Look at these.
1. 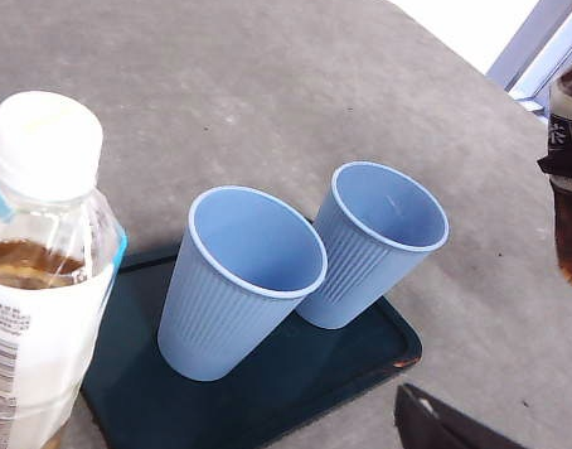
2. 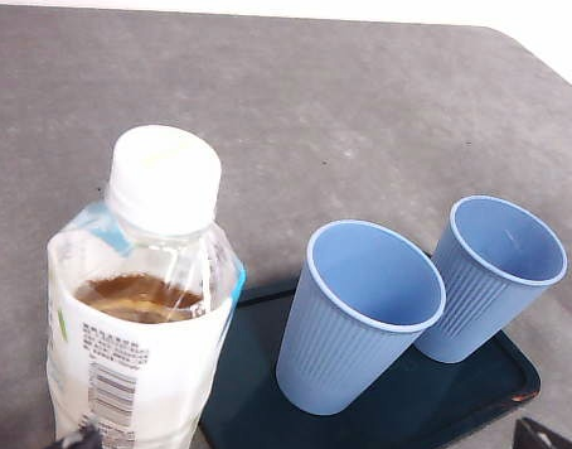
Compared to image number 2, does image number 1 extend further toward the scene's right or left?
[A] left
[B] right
[B]
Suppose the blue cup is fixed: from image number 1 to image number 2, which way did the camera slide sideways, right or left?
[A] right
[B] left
[B]
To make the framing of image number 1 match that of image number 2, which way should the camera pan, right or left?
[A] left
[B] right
[A]
